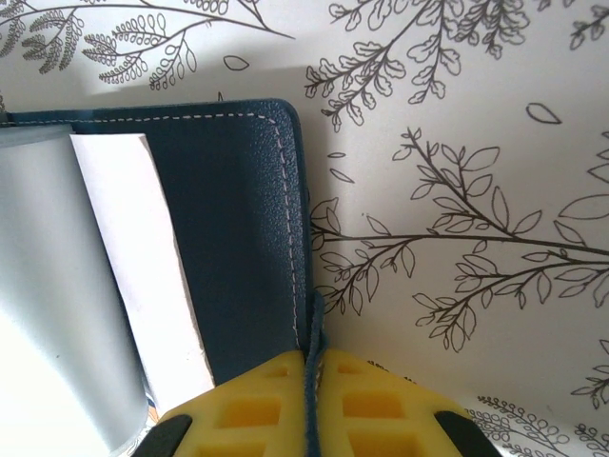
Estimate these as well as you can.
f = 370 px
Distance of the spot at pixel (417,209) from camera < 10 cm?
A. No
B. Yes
B. Yes

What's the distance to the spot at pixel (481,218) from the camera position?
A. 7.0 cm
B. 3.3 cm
A. 7.0 cm

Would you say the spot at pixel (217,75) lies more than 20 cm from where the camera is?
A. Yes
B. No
B. No

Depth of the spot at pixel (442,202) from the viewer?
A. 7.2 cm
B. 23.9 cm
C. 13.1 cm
A. 7.2 cm

